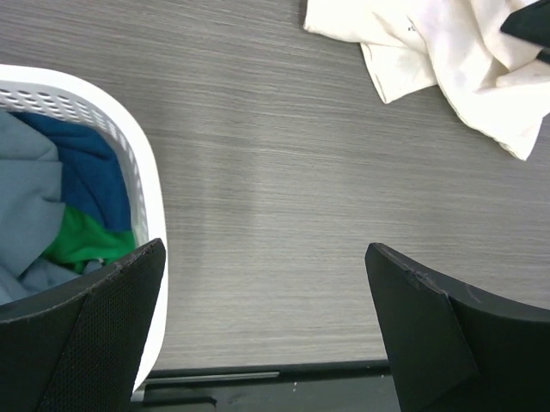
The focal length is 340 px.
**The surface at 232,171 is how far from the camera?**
32.7 cm

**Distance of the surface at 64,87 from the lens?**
21.1 cm

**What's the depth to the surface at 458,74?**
37.2 cm

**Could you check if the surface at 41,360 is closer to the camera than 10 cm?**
yes

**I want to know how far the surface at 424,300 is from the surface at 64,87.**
23.3 cm

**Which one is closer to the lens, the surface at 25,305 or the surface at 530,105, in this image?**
the surface at 25,305

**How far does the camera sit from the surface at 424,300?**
9.6 cm

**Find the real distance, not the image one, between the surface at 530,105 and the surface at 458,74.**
10.7 cm

